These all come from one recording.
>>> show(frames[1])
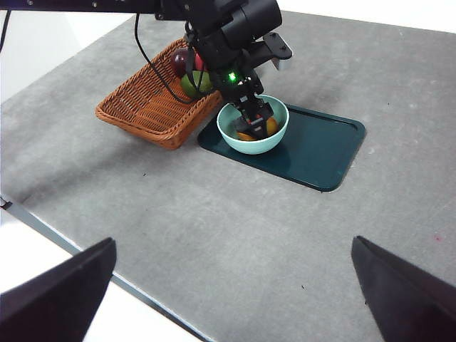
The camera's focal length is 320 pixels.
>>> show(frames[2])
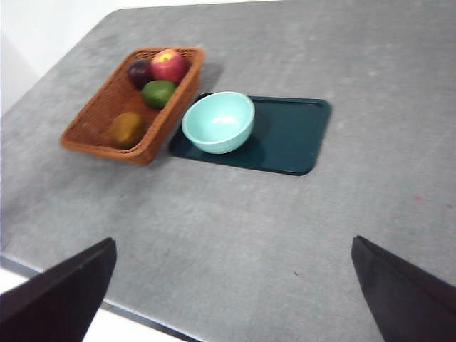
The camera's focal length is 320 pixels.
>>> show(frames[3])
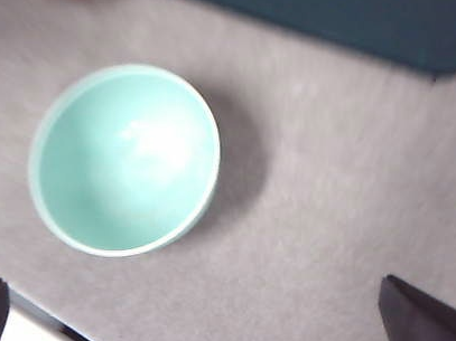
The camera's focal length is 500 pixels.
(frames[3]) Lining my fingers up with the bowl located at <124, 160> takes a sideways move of 0.049 m to the left.
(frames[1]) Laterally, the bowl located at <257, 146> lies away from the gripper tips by 0.039 m to the right.
